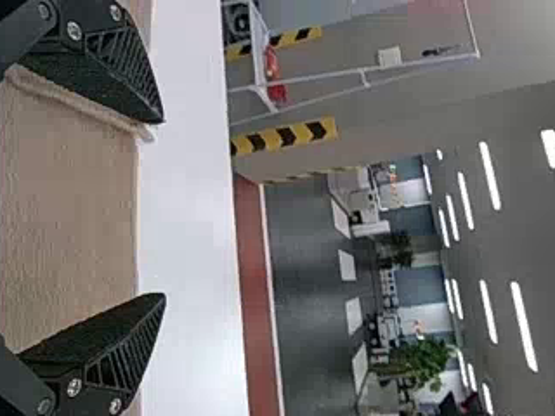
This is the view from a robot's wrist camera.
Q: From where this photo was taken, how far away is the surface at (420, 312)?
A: 12.02 m
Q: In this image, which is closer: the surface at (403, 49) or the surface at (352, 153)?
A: the surface at (403, 49)
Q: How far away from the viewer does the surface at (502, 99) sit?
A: 1.96 m
